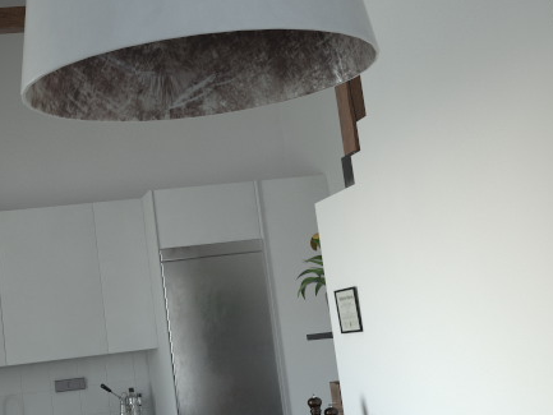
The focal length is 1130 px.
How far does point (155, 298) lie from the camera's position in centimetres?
669

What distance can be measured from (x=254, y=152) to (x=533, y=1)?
4.53 meters

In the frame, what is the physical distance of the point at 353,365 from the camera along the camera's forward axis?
4.77m

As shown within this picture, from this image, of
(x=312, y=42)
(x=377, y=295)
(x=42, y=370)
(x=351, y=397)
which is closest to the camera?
(x=312, y=42)

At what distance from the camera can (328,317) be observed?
6.73m

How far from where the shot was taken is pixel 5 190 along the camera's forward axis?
7071mm

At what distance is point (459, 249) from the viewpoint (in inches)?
145

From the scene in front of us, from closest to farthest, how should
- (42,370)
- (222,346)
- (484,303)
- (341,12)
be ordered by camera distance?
(341,12) < (484,303) < (222,346) < (42,370)

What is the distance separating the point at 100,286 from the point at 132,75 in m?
4.33

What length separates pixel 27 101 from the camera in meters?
2.17

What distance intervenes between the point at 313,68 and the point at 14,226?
4.48 m

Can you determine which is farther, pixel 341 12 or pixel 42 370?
pixel 42 370

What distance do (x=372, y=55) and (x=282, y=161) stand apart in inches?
211

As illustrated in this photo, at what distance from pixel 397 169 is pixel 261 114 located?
3564 mm

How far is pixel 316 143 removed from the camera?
6.98 metres

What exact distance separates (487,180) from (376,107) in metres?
0.88

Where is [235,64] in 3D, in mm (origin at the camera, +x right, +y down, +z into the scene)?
(-92, -320, 2527)

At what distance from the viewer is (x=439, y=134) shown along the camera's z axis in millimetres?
3733

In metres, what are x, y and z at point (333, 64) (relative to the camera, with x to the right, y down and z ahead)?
(0.12, -0.30, 2.40)

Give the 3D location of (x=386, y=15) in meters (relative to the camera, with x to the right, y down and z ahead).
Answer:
(0.39, -0.68, 4.06)

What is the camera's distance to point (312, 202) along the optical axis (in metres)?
6.81

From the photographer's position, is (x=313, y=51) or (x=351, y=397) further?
(x=351, y=397)
